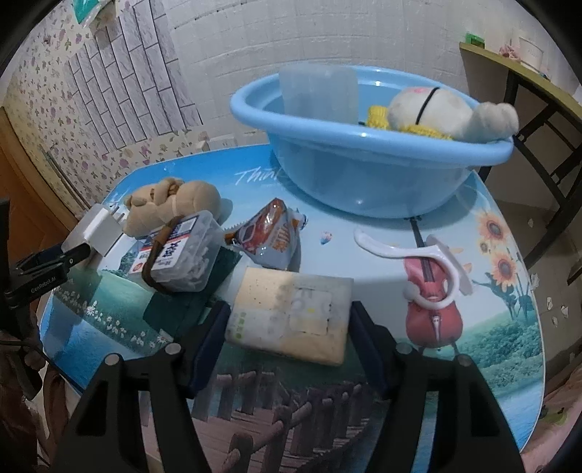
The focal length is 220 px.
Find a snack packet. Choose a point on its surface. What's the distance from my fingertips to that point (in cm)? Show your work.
Where the fingertips would meet: pixel (290, 307), depth ≈ 12.9 cm
Snack packet: pixel (269, 237), depth ≈ 14.5 cm
Ahead = object depth − fingertip depth = 14.5 − 12.9 = 1.6 cm
Right of the fingertips ≈ -1.3 cm
Down from the fingertips ≈ -4.2 cm
Distance = √(ahead² + right² + down²) = √(1.6² + (-1.3)² + (-4.2)²) = 4.7 cm
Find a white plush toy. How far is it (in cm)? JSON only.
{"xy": [435, 109], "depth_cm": 10.1}
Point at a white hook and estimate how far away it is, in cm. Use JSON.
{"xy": [382, 250], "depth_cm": 15.0}
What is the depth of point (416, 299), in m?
0.126
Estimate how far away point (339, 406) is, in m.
0.098
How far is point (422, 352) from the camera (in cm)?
10.8
